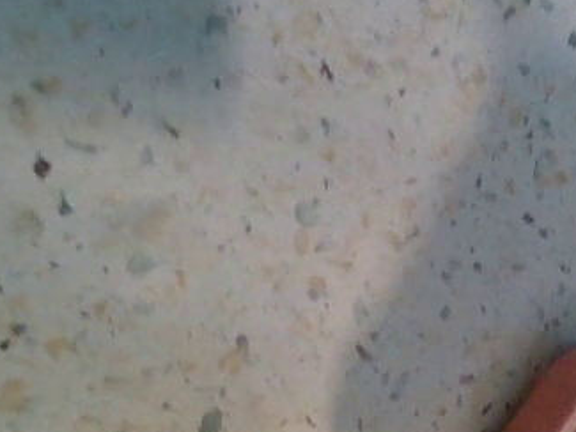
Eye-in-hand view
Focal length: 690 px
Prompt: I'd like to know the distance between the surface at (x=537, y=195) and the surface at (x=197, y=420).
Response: Best guess: 0.071 metres.

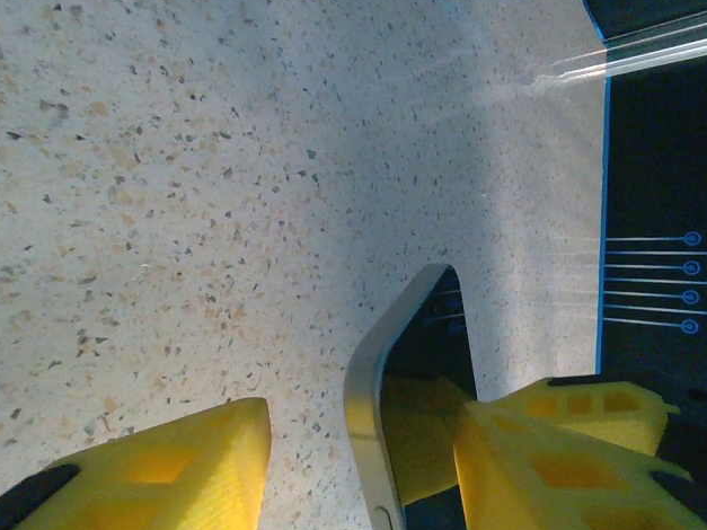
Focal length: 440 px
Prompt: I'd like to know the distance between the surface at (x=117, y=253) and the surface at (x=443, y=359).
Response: Best guess: 0.090 metres.

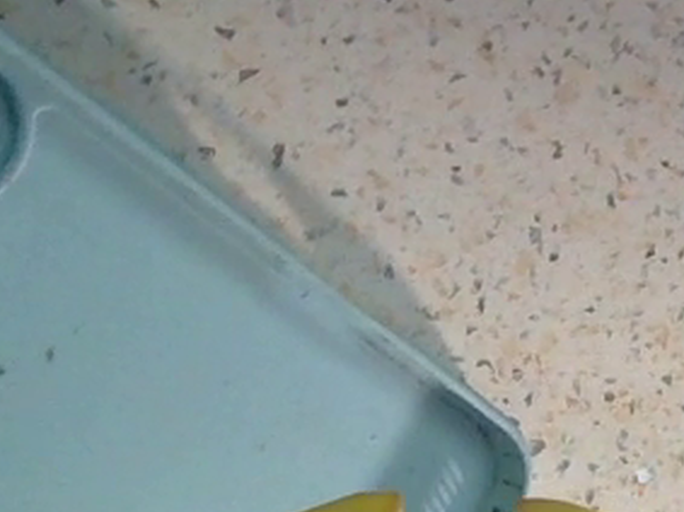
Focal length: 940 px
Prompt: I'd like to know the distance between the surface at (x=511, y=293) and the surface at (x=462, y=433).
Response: Best guess: 0.028 metres.

